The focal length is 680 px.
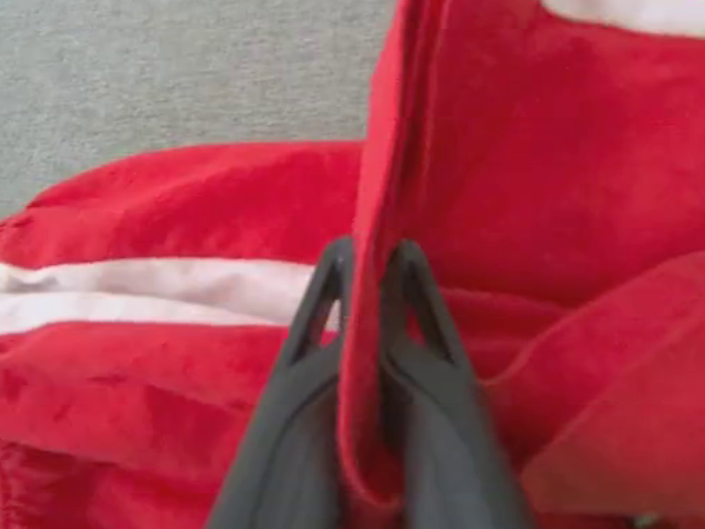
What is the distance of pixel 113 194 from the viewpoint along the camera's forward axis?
161 millimetres

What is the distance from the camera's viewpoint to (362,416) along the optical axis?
3.14 inches

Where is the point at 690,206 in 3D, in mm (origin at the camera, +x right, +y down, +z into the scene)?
(57, -10, 113)

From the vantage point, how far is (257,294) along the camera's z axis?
0.467 ft

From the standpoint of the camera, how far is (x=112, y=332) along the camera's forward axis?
14.3 cm

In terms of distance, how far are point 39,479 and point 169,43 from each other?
142 millimetres

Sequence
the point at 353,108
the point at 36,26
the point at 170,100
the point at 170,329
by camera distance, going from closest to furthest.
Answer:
the point at 170,329 < the point at 353,108 < the point at 170,100 < the point at 36,26

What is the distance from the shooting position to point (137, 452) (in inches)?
5.49

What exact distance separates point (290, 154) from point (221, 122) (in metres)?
0.066

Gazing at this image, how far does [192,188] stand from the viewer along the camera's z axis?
0.151m

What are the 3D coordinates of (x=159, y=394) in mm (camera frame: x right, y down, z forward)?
(-38, 25, 139)

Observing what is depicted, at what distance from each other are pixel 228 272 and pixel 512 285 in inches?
2.32

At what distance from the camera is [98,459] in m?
0.143

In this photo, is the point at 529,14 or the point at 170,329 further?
the point at 170,329

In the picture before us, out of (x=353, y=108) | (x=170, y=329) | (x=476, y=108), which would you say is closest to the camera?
(x=476, y=108)

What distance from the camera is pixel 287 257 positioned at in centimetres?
14.6

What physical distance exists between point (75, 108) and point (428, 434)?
211 mm

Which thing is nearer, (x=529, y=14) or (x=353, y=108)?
(x=529, y=14)

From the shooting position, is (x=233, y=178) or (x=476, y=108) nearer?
(x=476, y=108)

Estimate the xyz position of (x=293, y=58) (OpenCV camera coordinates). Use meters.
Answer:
(-0.019, -0.062, 0.203)

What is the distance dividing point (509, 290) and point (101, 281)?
3.46 inches

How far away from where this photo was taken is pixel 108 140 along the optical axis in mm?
227

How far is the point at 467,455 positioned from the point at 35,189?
0.697 ft
